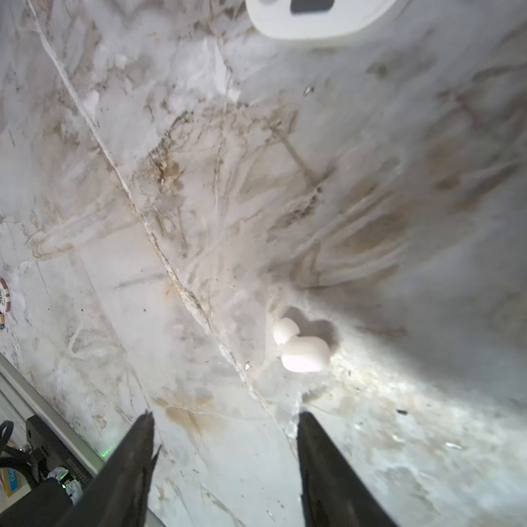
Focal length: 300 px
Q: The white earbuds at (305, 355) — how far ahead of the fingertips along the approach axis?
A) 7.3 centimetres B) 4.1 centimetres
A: B
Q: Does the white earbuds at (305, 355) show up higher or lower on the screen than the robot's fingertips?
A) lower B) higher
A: B
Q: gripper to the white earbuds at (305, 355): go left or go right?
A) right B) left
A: A
